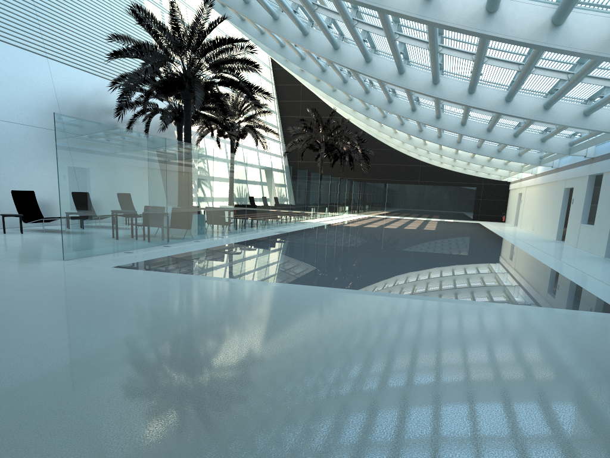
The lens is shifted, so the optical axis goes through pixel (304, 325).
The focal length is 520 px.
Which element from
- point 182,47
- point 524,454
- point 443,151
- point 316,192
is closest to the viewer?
point 524,454

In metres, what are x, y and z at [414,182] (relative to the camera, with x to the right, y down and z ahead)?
(9.24, -12.05, 43.65)

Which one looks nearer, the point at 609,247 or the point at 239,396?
the point at 239,396

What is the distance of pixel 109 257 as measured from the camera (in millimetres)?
10617

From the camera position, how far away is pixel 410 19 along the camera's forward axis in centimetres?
818

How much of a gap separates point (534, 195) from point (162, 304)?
94.7 feet

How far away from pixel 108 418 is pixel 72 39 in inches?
846

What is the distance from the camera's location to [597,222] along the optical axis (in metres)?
17.2

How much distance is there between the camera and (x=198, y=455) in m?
2.92

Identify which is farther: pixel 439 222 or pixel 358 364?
pixel 439 222

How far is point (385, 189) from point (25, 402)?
4221 cm

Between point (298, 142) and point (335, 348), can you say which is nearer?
point (335, 348)

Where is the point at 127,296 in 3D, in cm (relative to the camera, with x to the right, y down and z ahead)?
(-240, -40, 704)

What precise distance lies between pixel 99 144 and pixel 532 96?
1052 cm

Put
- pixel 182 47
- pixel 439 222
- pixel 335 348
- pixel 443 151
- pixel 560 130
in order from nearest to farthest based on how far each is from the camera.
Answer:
pixel 335 348 < pixel 182 47 < pixel 560 130 < pixel 443 151 < pixel 439 222

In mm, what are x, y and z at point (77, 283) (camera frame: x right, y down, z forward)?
(-3386, -628, 7737)

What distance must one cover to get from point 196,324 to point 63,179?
19.0ft

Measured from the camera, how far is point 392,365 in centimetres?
466

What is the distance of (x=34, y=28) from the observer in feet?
58.8

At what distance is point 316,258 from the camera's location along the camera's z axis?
12611 millimetres

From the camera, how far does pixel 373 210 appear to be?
144ft

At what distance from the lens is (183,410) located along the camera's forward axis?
3.50 m

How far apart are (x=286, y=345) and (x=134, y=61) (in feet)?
77.5
